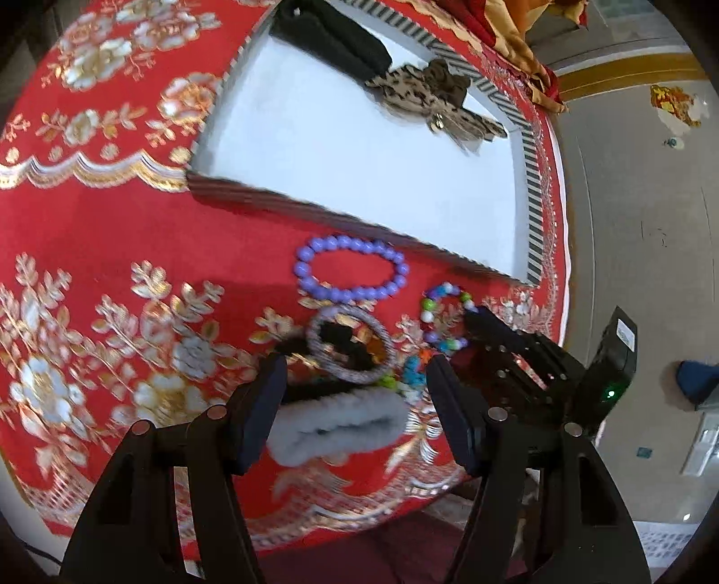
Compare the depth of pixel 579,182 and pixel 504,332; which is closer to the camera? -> pixel 504,332
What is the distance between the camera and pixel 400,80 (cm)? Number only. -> 16.0
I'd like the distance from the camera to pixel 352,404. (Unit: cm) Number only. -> 14.8
